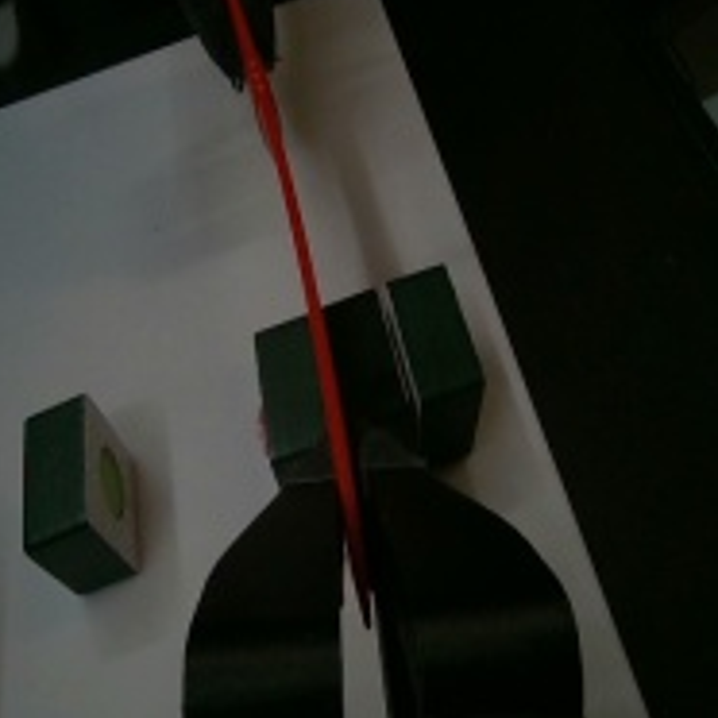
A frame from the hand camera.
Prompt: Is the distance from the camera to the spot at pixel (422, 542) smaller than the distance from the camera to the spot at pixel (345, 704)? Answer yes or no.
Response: Yes.

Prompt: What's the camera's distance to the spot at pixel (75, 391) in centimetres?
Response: Somewhere near 21.9 centimeters.

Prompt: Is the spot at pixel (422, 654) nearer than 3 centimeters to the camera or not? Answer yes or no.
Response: No.

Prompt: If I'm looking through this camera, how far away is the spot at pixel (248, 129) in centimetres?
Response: The spot at pixel (248, 129) sits about 26.8 centimeters away.

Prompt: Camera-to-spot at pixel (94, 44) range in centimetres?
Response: The spot at pixel (94, 44) sits about 32.3 centimeters away.

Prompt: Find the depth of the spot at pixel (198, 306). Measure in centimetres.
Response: About 22.7 centimeters from the camera.

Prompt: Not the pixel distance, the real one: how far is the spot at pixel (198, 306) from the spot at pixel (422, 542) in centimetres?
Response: Straight line: 15.9 centimeters.

